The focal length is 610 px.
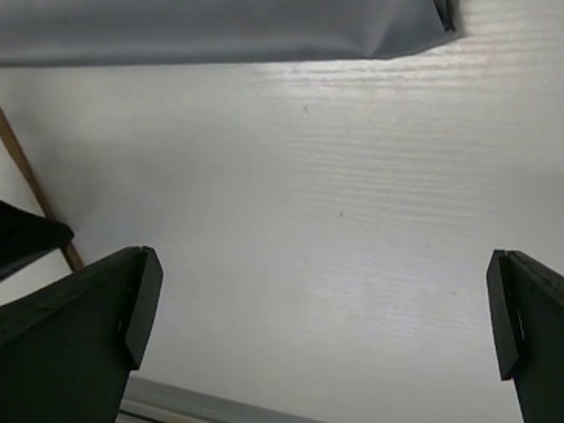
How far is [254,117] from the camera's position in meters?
0.365

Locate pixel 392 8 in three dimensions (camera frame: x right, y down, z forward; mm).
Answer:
(54, -99, 291)

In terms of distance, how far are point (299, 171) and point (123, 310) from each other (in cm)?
22.6

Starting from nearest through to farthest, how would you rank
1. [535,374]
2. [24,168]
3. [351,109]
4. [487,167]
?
1. [535,374]
2. [487,167]
3. [351,109]
4. [24,168]

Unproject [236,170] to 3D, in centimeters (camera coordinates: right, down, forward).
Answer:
(-2.7, -2.6, 38.0)

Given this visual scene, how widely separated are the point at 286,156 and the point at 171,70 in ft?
0.317

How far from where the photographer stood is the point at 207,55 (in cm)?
36.6

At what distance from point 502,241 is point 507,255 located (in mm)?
173

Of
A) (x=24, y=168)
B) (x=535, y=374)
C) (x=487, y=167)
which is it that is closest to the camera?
(x=535, y=374)

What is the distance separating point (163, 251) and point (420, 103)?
0.686 ft

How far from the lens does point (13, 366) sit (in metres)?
0.097

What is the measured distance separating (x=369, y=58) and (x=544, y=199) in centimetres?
11.4

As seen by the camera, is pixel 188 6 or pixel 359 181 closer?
pixel 359 181

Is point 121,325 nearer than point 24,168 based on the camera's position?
Yes

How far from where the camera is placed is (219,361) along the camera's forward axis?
0.423 metres

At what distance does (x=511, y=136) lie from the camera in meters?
0.289

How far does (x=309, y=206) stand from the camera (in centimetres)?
35.8

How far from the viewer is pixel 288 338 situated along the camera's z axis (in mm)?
388

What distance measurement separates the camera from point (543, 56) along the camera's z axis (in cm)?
27.3

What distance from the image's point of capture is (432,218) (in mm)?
320

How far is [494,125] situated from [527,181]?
3.2 cm

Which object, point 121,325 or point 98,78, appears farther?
point 98,78

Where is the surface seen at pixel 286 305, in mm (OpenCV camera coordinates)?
(4, 58, 383)
